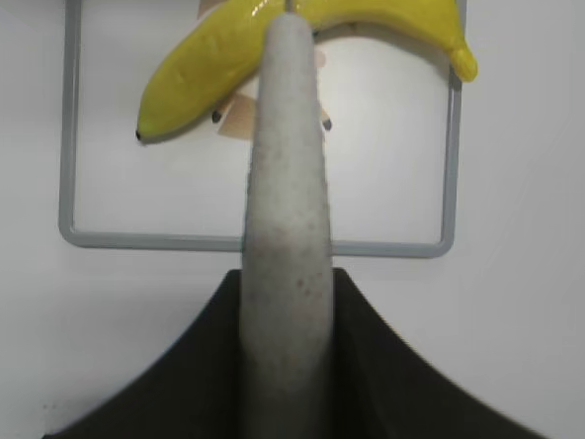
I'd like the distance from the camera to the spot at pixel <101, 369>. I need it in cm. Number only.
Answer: 28.3
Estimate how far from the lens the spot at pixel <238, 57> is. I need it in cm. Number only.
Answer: 24.5
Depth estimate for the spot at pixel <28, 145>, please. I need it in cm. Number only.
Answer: 27.2
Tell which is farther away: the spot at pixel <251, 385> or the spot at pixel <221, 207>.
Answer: spot at pixel <221, 207>
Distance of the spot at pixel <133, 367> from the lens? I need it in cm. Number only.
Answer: 28.5
